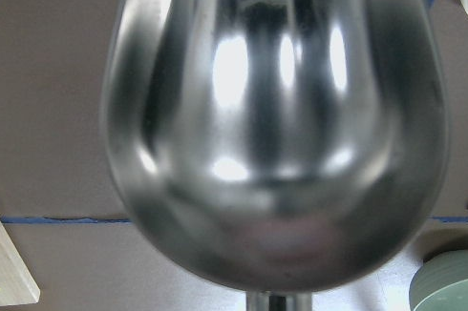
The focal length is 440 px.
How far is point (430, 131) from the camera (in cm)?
14.0
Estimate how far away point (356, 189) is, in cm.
11.9
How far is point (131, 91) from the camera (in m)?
0.128
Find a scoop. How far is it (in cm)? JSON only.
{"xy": [273, 110], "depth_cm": 11.5}
